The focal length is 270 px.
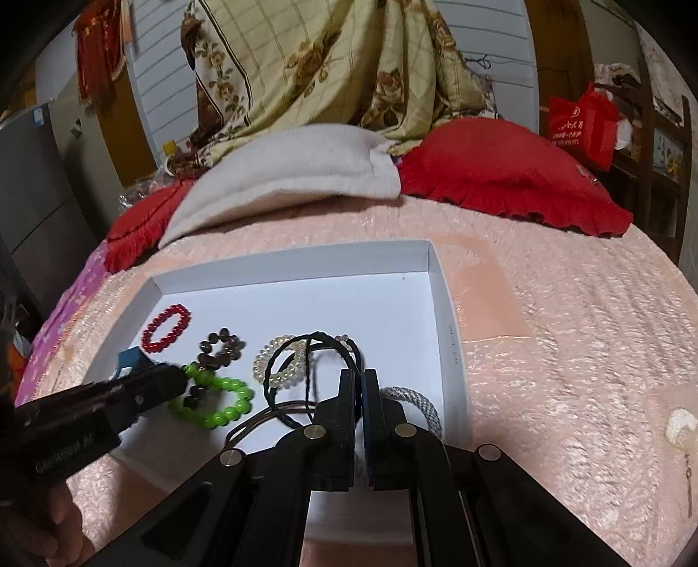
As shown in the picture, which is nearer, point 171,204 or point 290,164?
point 290,164

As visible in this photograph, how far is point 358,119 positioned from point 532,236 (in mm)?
735

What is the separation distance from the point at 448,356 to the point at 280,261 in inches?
6.75

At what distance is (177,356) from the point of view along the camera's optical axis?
21.1cm

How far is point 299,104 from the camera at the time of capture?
0.68 metres

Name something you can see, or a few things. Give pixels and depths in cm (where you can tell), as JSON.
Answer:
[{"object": "small shell pendant", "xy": [680, 429]}, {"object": "grey braided band", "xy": [415, 403]}, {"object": "coiled clear hair tie", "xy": [284, 359]}, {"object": "white pillow", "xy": [296, 174], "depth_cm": 31.8}]

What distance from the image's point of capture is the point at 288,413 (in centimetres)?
15.7

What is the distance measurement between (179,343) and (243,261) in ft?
0.34

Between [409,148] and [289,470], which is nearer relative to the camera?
[289,470]

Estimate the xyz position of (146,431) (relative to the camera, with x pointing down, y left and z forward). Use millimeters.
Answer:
(100, 168, 157)

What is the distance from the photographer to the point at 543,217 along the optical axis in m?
0.26

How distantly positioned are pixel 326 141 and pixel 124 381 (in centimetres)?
37.0

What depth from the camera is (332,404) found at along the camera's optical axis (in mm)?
100

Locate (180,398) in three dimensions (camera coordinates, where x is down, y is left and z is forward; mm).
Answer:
(69, 133, 171)

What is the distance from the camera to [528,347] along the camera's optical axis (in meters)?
0.16

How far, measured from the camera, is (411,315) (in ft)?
0.65

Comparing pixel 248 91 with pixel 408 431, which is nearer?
pixel 408 431

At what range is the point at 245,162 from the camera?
13.81 inches
